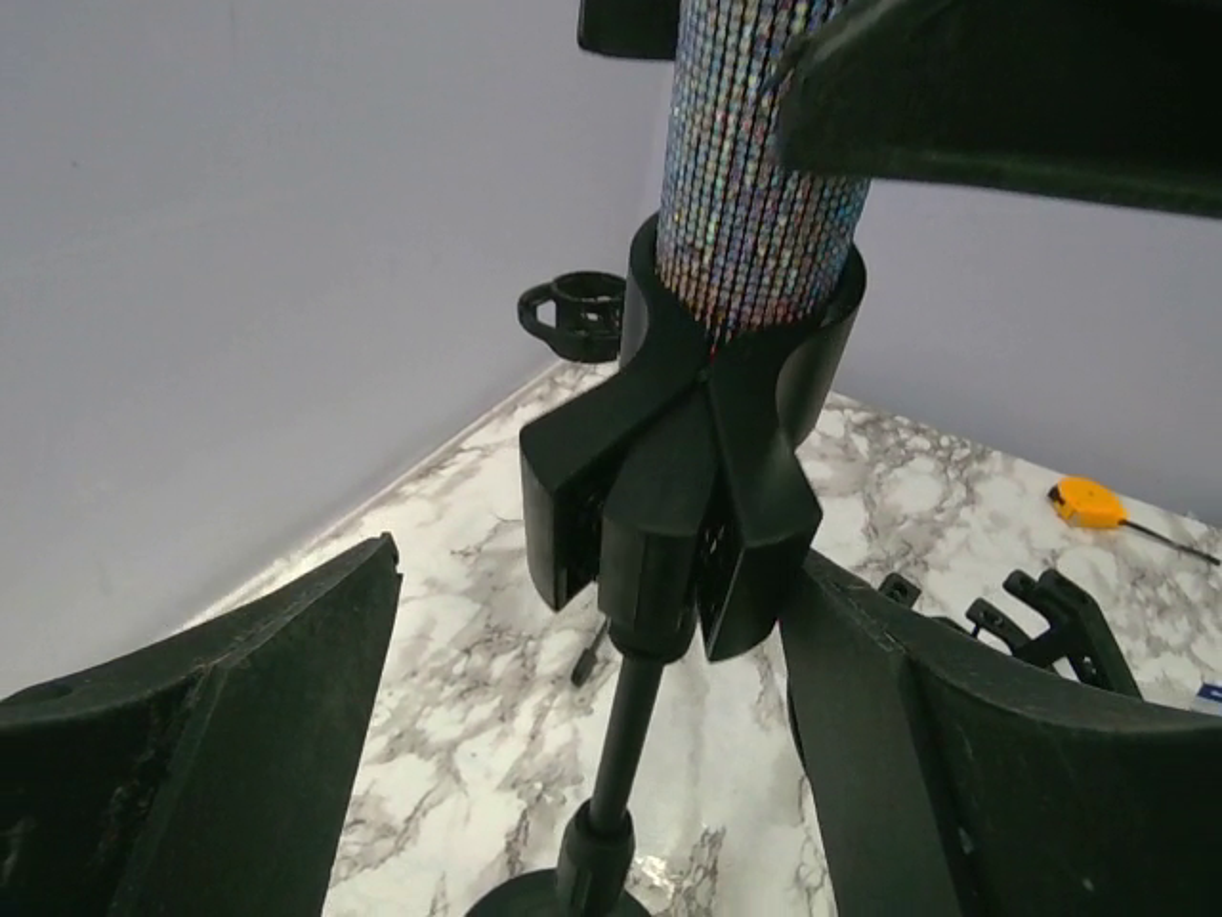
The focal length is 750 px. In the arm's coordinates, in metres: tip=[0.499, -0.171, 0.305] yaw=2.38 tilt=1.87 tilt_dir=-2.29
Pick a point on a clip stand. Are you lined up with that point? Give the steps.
Clip stand: at (669, 495)
Where the gripper would land if lowered vertically: (584, 561)
Offset right in the image ≈ 0.012 m
Offset up in the image ≈ -0.018 m, ignoring height (the point only appears above the landing spot because of the viewpoint)
Image right, in the arm's axes = (cos(yaw), sin(yaw)) = (cos(2.38), sin(2.38)) = (-0.724, 0.690)
Image up, in the arm's axes = (-sin(yaw), cos(yaw)) = (-0.690, -0.724)
Move = offset right × image right + offset up × image up = 0.012 × (-0.724, 0.690) + (-0.018) × (-0.690, -0.724) = (0.004, 0.021) m
Goal = tip + move = (0.499, -0.171) + (0.004, 0.021) = (0.503, -0.150) m
Length of the move = √(0.004² + 0.021²) = 0.021 m
Lined up (within 0.02 m)? 0.021 ≥ 0.02, so no
